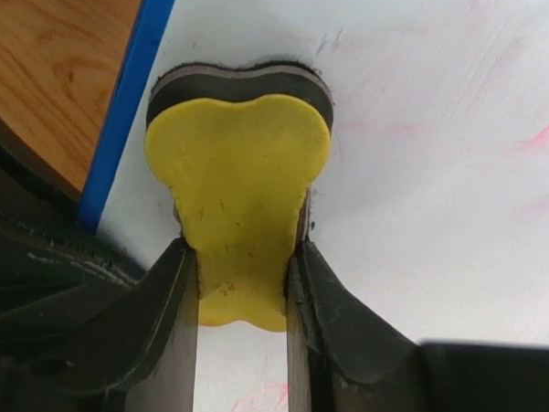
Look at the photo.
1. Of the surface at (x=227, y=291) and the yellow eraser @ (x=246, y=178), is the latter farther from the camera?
No
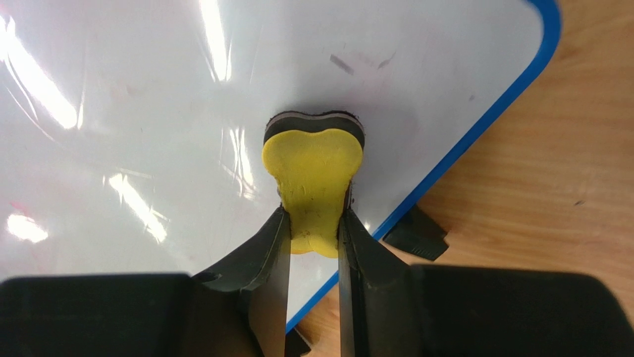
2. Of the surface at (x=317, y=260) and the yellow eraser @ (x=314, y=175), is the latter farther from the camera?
No
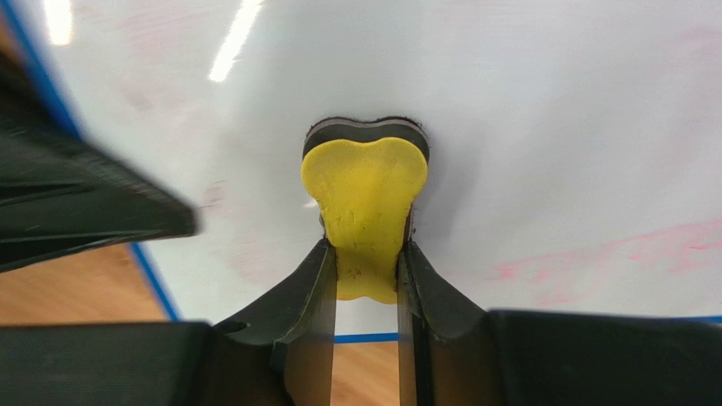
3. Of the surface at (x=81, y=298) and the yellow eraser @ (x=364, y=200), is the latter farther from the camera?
No
